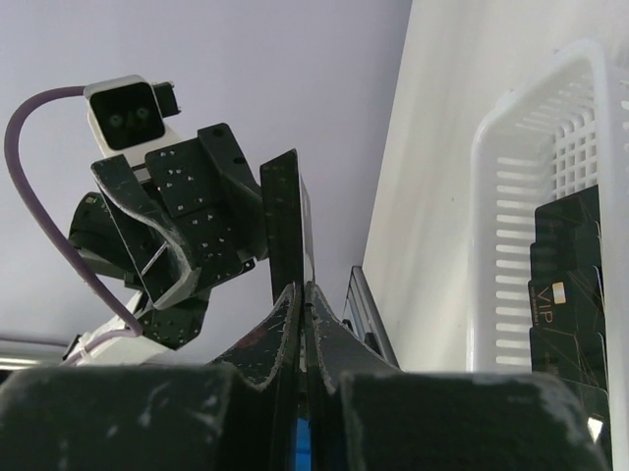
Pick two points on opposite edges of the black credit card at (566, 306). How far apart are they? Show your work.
Actual span ≈ 3.2 cm
Opposite edges: (562, 272), (569, 332)
Span in the image = √((569 − 562)² + (332 − 272)²) = 60 px
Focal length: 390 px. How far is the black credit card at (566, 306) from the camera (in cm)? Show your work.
Depth = focal length × actual span / span in the image = 390 × 3.2 / 60 = 20.8 cm
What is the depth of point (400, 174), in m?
0.544
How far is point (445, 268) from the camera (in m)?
0.369
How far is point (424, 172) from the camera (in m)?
0.452
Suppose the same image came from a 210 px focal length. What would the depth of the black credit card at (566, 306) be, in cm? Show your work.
Depth = focal length × actual span / span in the image = 210 × 3.2 / 60 = 11.2 cm
